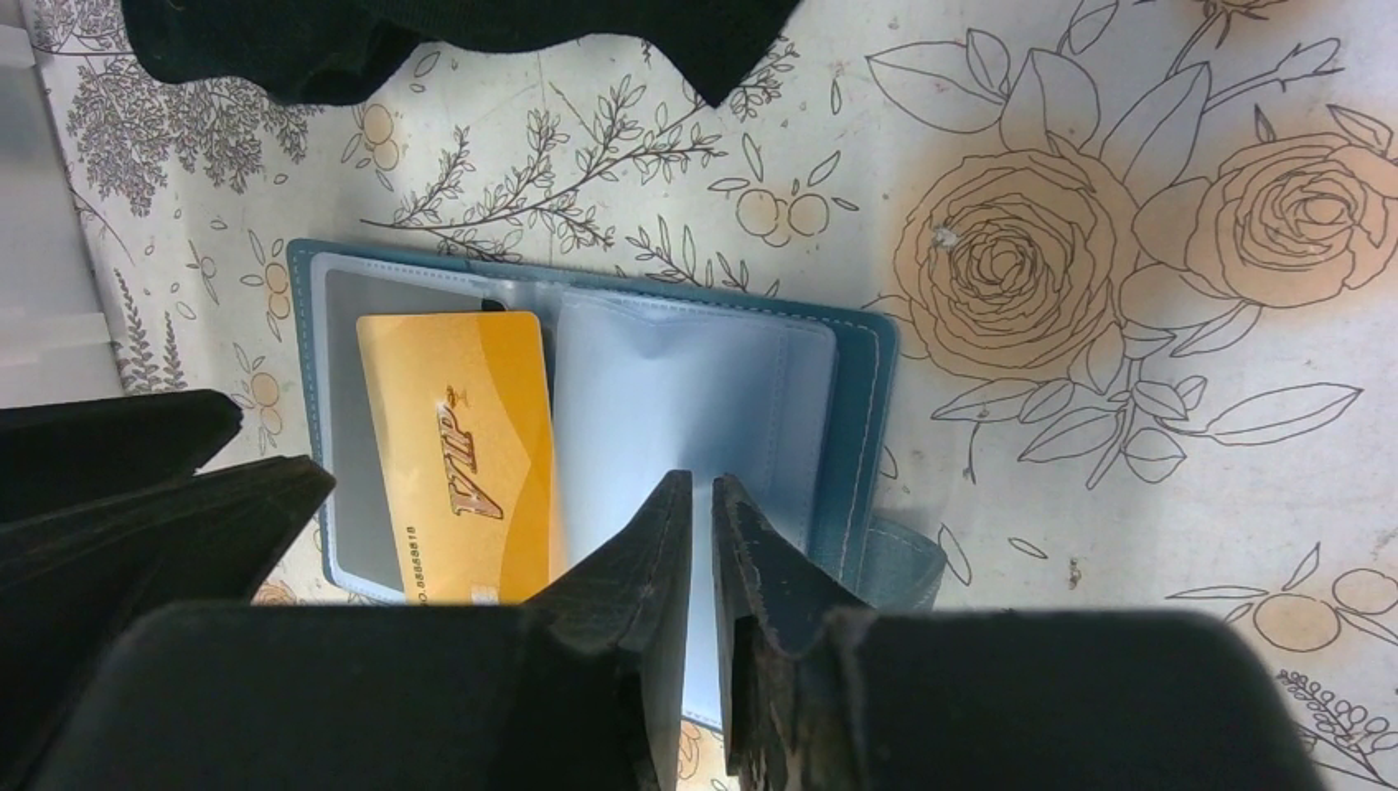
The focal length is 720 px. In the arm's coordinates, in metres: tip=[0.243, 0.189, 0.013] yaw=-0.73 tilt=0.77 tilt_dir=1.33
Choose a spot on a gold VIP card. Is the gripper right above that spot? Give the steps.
Gold VIP card: pixel (454, 363)
Spot straight below the gripper: (705, 488)
Gap right in the picture ≈ -0.061 m
Gap up in the picture ≈ 0.025 m
Picture right, in the arm's axes = (cos(yaw), sin(yaw)) = (cos(-0.73), sin(-0.73)) = (0.745, -0.667)
Picture up, in the arm's axes = (-sin(yaw), cos(yaw)) = (0.667, 0.745)
Move = gap right · picture right + gap up · picture up = -0.061 · (0.745, -0.667) + 0.025 · (0.667, 0.745) = (-0.029, 0.059) m
New position = tip + move = (0.243, 0.189) + (-0.029, 0.059) = (0.214, 0.248) m
Distance to move = √((-0.029)² + 0.059²) = 0.066 m
Lined up (within 0.02 m)? 0.066 ≥ 0.02, so no
